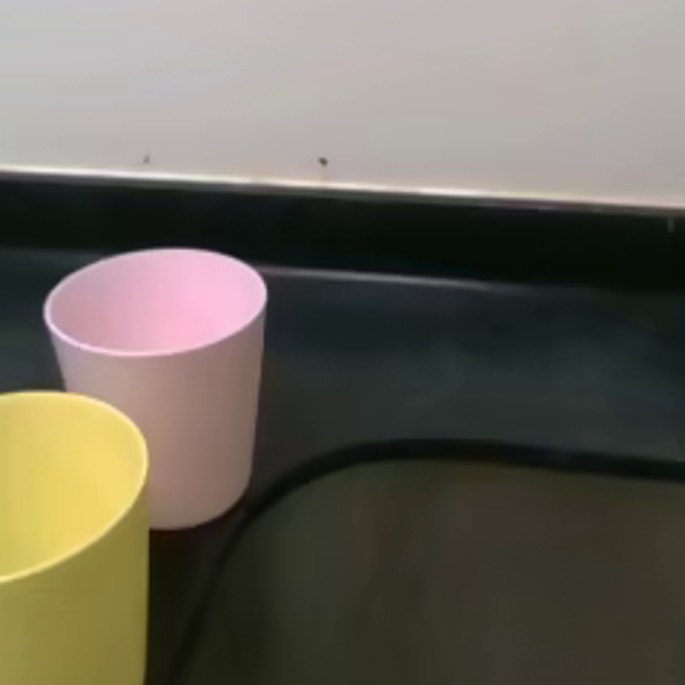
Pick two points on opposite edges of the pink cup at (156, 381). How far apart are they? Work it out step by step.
Actual size: about 9.8 cm
Opposite edges: (156, 250), (156, 525)
Size in pixels = 525 - 250 = 275 px
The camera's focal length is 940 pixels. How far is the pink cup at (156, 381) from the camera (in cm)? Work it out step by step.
Distance = focal length * actual size / size in pixels = 940 * 9.8 / 275 = 33.5 cm
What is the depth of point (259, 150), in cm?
49.7
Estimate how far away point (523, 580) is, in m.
0.317
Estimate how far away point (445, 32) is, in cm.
45.1
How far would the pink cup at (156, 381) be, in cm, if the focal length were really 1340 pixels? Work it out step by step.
Distance = focal length * actual size / size in pixels = 1340 * 9.8 / 275 = 47.8 cm
